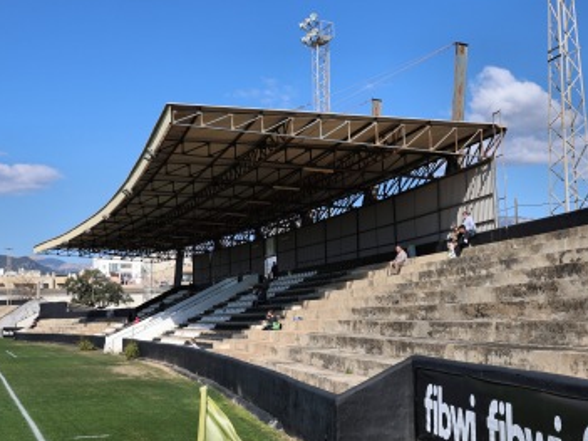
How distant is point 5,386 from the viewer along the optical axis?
71.0ft

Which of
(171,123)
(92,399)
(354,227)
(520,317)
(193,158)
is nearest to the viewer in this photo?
(520,317)

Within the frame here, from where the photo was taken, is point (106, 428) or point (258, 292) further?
point (258, 292)

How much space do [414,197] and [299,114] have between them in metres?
8.27

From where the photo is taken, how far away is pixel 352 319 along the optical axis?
2017 cm

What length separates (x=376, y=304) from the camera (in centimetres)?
2090

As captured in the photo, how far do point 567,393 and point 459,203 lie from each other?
21430mm

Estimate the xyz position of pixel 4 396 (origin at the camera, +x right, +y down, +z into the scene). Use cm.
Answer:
(-714, 434, 1897)

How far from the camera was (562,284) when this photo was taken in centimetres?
1321

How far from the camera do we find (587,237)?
15.2 m

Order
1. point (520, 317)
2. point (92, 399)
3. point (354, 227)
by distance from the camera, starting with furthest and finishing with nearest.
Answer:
point (354, 227), point (92, 399), point (520, 317)

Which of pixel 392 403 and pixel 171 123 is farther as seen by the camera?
pixel 171 123

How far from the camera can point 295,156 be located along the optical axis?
30.7 meters

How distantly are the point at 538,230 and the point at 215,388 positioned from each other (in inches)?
377

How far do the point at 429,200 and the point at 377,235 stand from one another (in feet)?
15.9

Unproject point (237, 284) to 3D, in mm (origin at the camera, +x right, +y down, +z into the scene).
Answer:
(-3675, 4133, 49110)

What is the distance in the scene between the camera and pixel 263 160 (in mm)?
29945

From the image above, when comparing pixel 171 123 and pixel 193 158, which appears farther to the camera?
pixel 193 158

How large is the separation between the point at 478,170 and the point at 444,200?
2364 millimetres

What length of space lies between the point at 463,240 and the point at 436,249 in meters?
4.31

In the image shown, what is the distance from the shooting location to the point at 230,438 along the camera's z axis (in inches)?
209

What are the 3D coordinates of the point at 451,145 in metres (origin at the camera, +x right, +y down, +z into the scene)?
(5.90, -2.82, 27.88)

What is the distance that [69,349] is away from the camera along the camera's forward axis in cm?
4419
